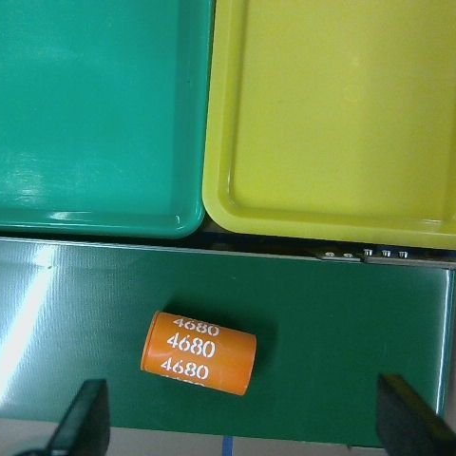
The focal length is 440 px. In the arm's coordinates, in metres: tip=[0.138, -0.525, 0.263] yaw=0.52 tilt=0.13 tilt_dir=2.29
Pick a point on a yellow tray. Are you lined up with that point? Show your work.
Yellow tray: at (358, 118)
Spot straight below the gripper: (229, 301)
Offset right in the picture ~ 0.125 m
Offset up in the picture ~ 0.160 m
Picture right, in the arm's axes = (cos(yaw), sin(yaw)) = (cos(0.52), sin(0.52)) = (0.868, 0.497)
Picture up, in the arm's axes = (-sin(yaw), cos(yaw)) = (-0.497, 0.868)
Move = offset right * picture right + offset up * picture up = 0.125 * (0.868, 0.497) + 0.160 * (-0.497, 0.868) = (0.029, 0.201) m
Target = tip + move = (0.138, -0.525) + (0.029, 0.201) = (0.167, -0.324) m
Distance to move = sqrt(0.029**2 + 0.201**2) = 0.203 m
Lined up (within 0.02 m)? 0.203 >= 0.02, so no
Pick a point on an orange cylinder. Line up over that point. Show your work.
Orange cylinder: at (189, 351)
Spot straight below the gripper: (229, 301)
Offset right in the picture ~ -0.031 m
Offset up in the picture ~ -0.033 m
Picture right, in the arm's axes = (cos(yaw), sin(yaw)) = (cos(0.52), sin(0.52)) = (0.868, 0.497)
Picture up, in the arm's axes = (-sin(yaw), cos(yaw)) = (-0.497, 0.868)
Move = offset right * picture right + offset up * picture up = -0.031 * (0.868, 0.497) + (-0.033) * (-0.497, 0.868) = (-0.011, -0.044) m
Target = tip + move = (0.138, -0.525) + (-0.011, -0.044) = (0.127, -0.569) m
Distance to move = sqrt((-0.011)**2 + (-0.044)**2) = 0.045 m
Already lined up (within 0.02 m)? 0.045 >= 0.02, so no
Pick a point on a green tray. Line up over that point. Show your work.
Green tray: at (70, 104)
Spot straight below the gripper: (229, 301)
Offset right in the picture ~ -0.146 m
Offset up in the picture ~ 0.182 m
Picture right, in the arm's axes = (cos(yaw), sin(yaw)) = (cos(0.52), sin(0.52)) = (0.868, 0.497)
Picture up, in the arm's axes = (-sin(yaw), cos(yaw)) = (-0.497, 0.868)
Move = offset right * picture right + offset up * picture up = -0.146 * (0.868, 0.497) + 0.182 * (-0.497, 0.868) = (-0.217, 0.085) m
Target = tip + move = (0.138, -0.525) + (-0.217, 0.085) = (-0.079, -0.440) m
Distance to move = sqrt((-0.217)**2 + 0.085**2) = 0.233 m
Already lined up (within 0.02 m)? 0.233 >= 0.02, so no
